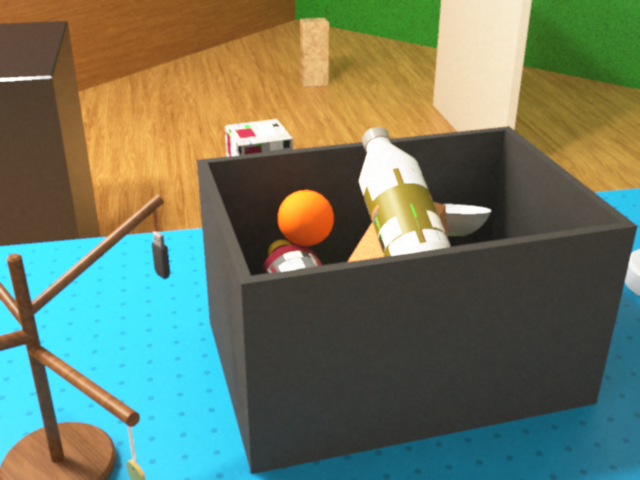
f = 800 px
Operator: What is the distance between the camera and the bottle at column 398, row 198?
A: 0.408 metres
B: 0.778 metres
Robot: B
Operator: how much farther is the point at column 546, row 231 compared to the USB stick at column 160, row 256
A: 0.522 metres
B: 0.142 metres
C: 0.272 metres
D: 1.000 metres
Robot: B
Operator: Depth reading at the point at column 404, row 375?
A: 0.303 metres
B: 0.483 metres
C: 0.768 metres
Robot: C
Operator: For the log: distance between the bottle at column 398, row 198 and the USB stick at column 160, row 256?
A: 0.235 metres
B: 0.121 metres
Robot: A
Operator: What depth would a depth sensor at the camera report for the point at column 286, row 222?
A: 0.848 metres
B: 0.500 metres
C: 0.174 metres
D: 0.295 metres
Robot: A
Operator: Which object has the greater depth, the point at column 411, row 358 or the point at column 199, row 382?
A: the point at column 199, row 382
B: the point at column 411, row 358
Robot: A
